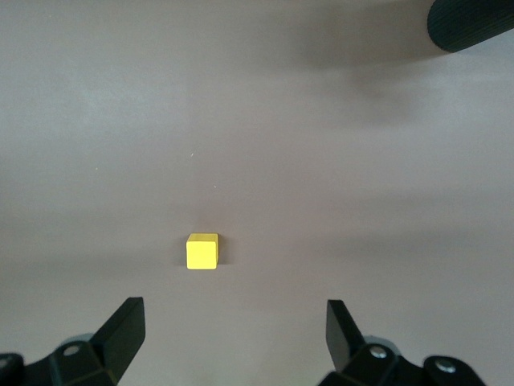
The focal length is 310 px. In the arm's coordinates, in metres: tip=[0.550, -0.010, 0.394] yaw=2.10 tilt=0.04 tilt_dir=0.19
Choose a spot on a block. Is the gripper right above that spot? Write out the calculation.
Block: pixel (201, 251)
Going straight down, the gripper lands at: (253, 193)
Gap right in the picture ≈ -0.089 m
Gap up in the picture ≈ -0.091 m
Picture right, in the arm's axes = (cos(yaw), sin(yaw)) = (cos(2.10), sin(2.10)) = (-0.505, 0.863)
Picture up, in the arm's axes = (-sin(yaw), cos(yaw)) = (-0.863, -0.505)
Move = gap right · picture right + gap up · picture up = -0.089 · (-0.505, 0.863) + (-0.091) · (-0.863, -0.505) = (0.123, -0.031) m
Target = tip + move = (0.550, -0.010) + (0.123, -0.031) = (0.673, -0.041) m
Length of the move = √(0.123² + (-0.031)²) = 0.127 m
Lined up (within 0.02 m)? 0.127 ≥ 0.02, so no
